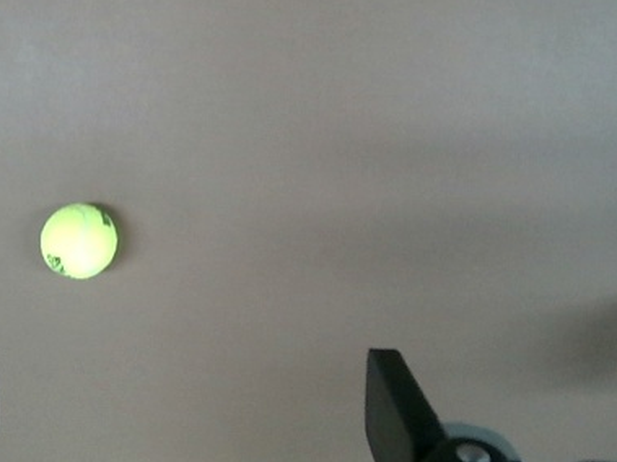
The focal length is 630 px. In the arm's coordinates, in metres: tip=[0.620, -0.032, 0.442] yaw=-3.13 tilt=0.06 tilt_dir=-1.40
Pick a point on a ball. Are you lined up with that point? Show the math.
Ball: at (78, 233)
Going straight down, the gripper lands at: (215, 197)
Gap right in the image ≈ -0.123 m
Gap up in the image ≈ -0.026 m
Image right, in the arm's axes = (cos(yaw), sin(yaw)) = (cos(-3.13), sin(-3.13)) = (-1.000, -0.012)
Image up, in the arm's axes = (-sin(yaw), cos(yaw)) = (0.012, -1.000)
Move = gap right · image right + gap up · image up = -0.123 · (-1.000, -0.012) + (-0.026) · (0.012, -1.000) = (0.123, 0.027) m
Target = tip + move = (0.620, -0.032) + (0.123, 0.027) = (0.743, -0.005) m
Length of the move = √(0.123² + 0.027²) = 0.126 m
Lined up (within 0.02 m)? 0.126 ≥ 0.02, so no
